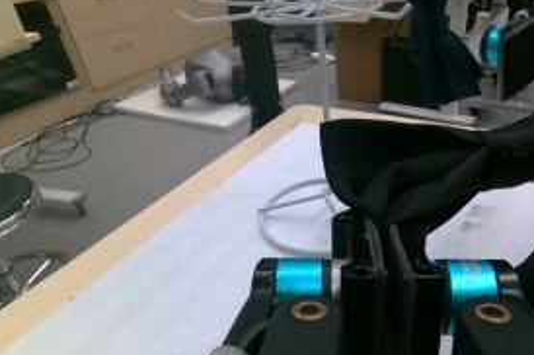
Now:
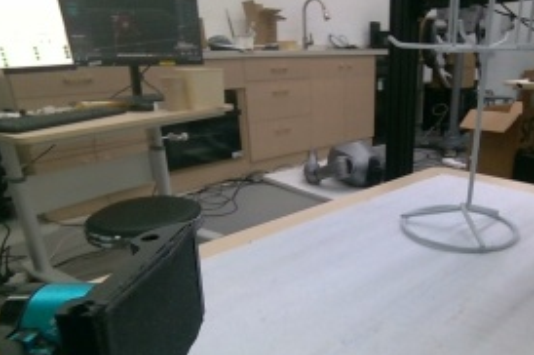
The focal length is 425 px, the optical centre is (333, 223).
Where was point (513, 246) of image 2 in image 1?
hidden
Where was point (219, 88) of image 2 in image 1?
[8, 13]
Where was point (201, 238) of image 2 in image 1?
[55, 202]
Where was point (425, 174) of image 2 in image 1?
[285, 123]
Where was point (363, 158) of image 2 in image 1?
[225, 70]
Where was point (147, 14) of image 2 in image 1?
out of view
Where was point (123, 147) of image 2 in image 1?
out of view
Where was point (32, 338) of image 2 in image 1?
on the gripper
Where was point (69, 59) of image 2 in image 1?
out of view
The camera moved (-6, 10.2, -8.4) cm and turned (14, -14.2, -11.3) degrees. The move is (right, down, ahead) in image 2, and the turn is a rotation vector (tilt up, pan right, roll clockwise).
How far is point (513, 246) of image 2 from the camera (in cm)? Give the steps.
Match in image 1: hidden, so can't triangulate
Depth ≈ 46.3 cm
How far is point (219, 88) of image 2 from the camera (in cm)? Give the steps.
Match in image 1: (8, 13)
Lens distortion: small
With the camera's turn undone = (8, 13) rotated by (-14, 14.2, 11.3) degrees = (197, 110)
Disparity in x = 197 - 219 = -22 px
Pixels from centre = 197 - 333 = -136 px
Depth = (focal length * move right - pixels from centre * move ahead) / disparity = (425 * (-6) - (-136) * (-8.4)) / (-22) = (-2550 - 1142.4) / (-22) = -3692.4 / (-22) = 167.8 cm
